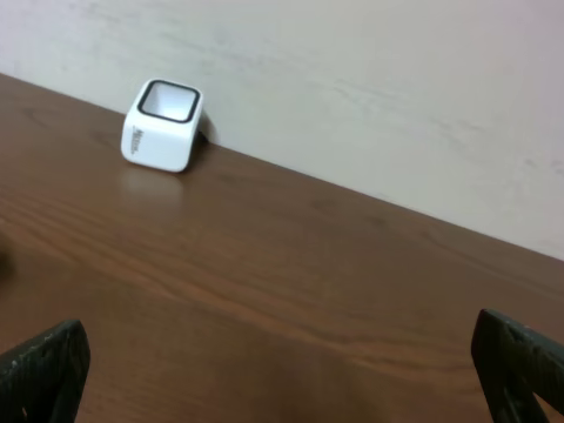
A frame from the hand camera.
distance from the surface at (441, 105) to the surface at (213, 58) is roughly 341 millimeters
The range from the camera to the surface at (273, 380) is 281 millimeters.
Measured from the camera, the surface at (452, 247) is 552 millimeters away.
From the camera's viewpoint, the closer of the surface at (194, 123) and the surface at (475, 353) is the surface at (475, 353).
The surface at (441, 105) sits 547 millimeters from the camera.
